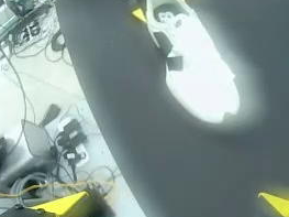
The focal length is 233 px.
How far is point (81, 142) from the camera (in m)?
1.119
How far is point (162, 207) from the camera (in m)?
0.393
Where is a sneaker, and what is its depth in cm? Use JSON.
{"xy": [189, 55], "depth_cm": 37.4}
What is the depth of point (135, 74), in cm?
47.2
